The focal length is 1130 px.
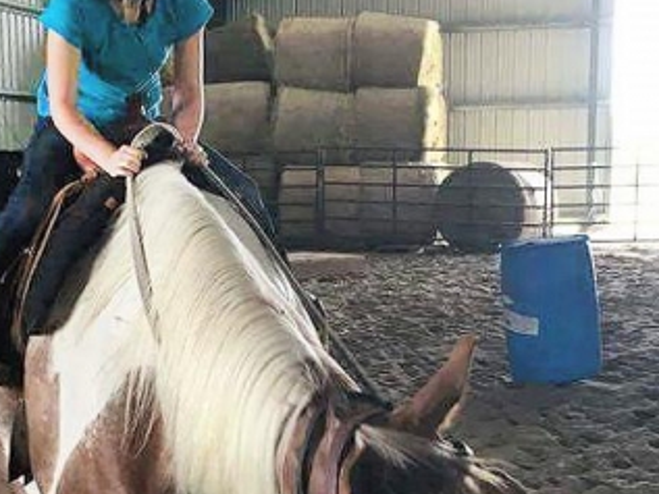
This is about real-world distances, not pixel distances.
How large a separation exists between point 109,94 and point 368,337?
528 centimetres

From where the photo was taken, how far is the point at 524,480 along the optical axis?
432 centimetres

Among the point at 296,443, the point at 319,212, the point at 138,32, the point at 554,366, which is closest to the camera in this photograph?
the point at 296,443

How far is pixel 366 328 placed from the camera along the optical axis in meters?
7.81

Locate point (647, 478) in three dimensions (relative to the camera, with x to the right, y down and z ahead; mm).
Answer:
(1207, 886, 4391)

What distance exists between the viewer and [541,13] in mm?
18693

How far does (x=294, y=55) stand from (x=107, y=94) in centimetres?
1394

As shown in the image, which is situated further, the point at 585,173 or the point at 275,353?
the point at 585,173

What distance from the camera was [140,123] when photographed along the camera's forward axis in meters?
2.34

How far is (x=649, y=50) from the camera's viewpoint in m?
19.1

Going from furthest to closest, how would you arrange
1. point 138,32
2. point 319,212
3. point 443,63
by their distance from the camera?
point 443,63, point 319,212, point 138,32

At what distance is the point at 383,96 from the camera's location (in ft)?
52.1

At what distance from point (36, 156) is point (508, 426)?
3430mm

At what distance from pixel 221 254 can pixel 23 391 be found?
58 cm

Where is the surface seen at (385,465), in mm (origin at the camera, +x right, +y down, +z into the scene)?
(63, 248, 1274)

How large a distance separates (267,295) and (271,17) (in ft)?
60.5

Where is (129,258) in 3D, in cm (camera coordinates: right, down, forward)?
(-34, 2, 188)

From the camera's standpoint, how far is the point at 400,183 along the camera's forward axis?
14834 mm

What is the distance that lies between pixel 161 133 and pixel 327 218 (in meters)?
12.9

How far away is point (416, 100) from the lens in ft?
51.8

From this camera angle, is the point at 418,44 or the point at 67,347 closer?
the point at 67,347

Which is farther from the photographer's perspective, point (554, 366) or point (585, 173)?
point (585, 173)

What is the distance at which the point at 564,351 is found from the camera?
19.9ft
